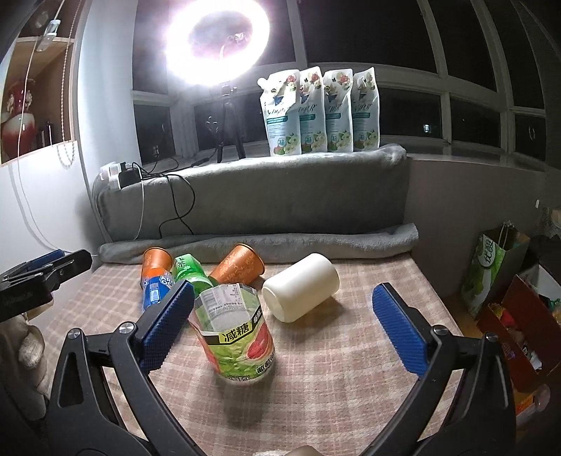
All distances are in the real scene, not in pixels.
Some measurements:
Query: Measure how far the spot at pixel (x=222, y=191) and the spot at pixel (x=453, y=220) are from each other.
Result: About 56.3 centimeters apart.
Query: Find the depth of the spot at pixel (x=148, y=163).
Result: Estimated at 85.0 centimeters.
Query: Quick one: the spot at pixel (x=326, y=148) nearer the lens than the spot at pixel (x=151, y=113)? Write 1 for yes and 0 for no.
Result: 1
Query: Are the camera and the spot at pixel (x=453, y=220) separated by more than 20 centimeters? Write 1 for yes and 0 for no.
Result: 1
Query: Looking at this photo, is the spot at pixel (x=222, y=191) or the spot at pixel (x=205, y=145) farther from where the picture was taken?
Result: Farther: the spot at pixel (x=205, y=145)
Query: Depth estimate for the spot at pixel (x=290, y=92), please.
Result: Depth: 45.0 centimeters.
